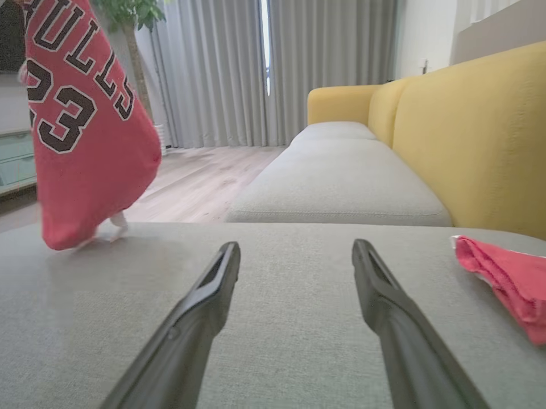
Compare the depth of the jersey @ 81,141 and the yellow backrest @ 525,131; which is closer to the camera? Answer: The jersey.
what is distance of the spot at 321,363 to the camera Answer: 21.7 cm.
What's the distance from my viewpoint to the spot at 300,110? Answer: 366.7 cm.
From the viewpoint of this shot, is the spot at 178,67 under 200 cm away? Answer yes or no. Answer: No.
What's the distance to the spot at 299,110 from the camera position? Answer: 366.8 cm.
I'd like the distance from the camera to the spot at 155,157. Answer: 44.1 cm.
Camera-to-spot at 66,348 range? Answer: 25.6 cm.
